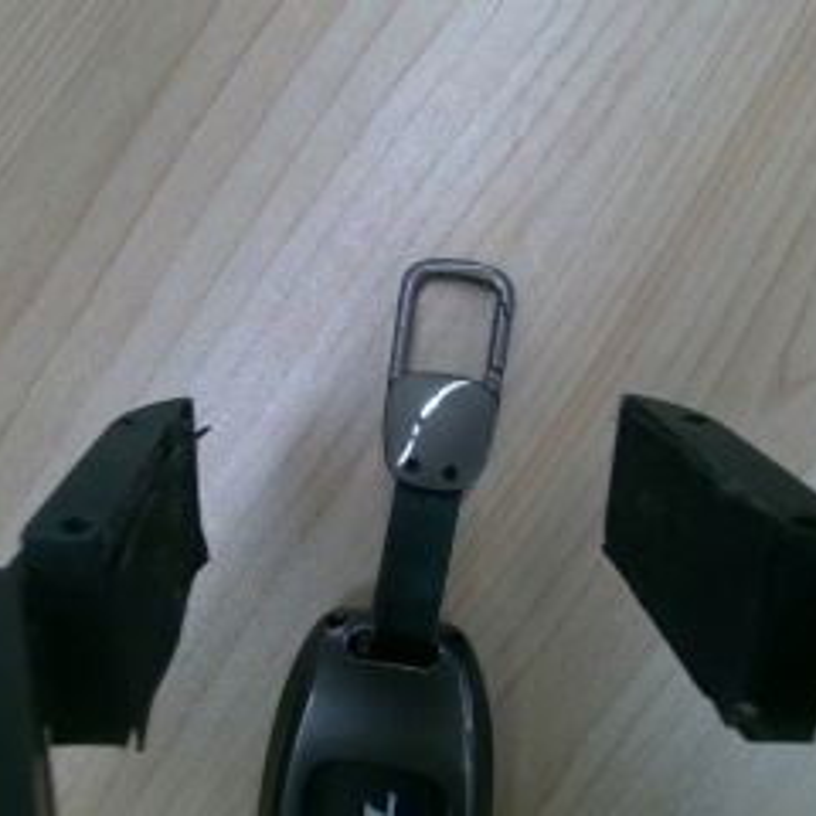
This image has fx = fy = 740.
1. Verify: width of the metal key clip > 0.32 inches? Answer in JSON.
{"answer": true}
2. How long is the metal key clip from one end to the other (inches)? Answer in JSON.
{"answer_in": 1.7}
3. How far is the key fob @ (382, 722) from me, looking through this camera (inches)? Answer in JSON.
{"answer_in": 5.0}
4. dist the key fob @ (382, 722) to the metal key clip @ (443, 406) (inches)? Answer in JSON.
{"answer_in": 2.2}
